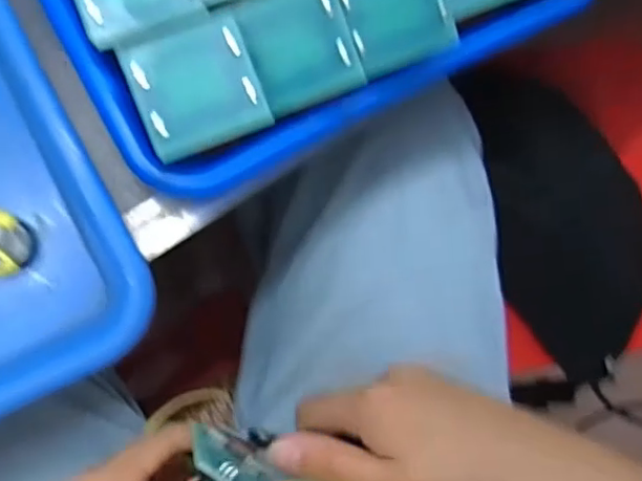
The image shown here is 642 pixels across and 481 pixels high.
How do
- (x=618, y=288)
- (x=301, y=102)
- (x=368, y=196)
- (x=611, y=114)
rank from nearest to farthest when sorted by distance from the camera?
(x=301, y=102)
(x=368, y=196)
(x=618, y=288)
(x=611, y=114)

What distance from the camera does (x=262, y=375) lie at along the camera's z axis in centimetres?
46.0

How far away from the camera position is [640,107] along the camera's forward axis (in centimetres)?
66.8

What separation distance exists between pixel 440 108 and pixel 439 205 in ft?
0.23

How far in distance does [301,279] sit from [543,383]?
34.3 cm

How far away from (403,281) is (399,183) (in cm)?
5.9

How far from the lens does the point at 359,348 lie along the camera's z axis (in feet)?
1.35

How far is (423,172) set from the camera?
1.283 ft

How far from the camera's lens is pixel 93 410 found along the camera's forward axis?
0.43 m

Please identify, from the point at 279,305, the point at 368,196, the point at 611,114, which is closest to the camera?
the point at 368,196

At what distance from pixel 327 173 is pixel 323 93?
13.8 cm

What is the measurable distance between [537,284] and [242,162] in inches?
14.64

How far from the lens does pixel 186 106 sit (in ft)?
0.82

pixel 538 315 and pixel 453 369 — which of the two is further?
pixel 538 315

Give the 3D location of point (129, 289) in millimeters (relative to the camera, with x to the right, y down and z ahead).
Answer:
(-78, 20, 260)

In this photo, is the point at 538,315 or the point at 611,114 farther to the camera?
the point at 611,114

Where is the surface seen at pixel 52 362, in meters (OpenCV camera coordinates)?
(-0.106, 0.048, 0.253)

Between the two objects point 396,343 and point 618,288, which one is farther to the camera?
point 618,288

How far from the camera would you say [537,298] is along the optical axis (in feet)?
1.86

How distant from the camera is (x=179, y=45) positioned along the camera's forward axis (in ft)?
0.82

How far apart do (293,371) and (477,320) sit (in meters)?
0.13

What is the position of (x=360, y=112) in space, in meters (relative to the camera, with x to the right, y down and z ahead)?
(0.017, -0.057, 0.286)

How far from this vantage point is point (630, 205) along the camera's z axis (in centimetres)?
55.9
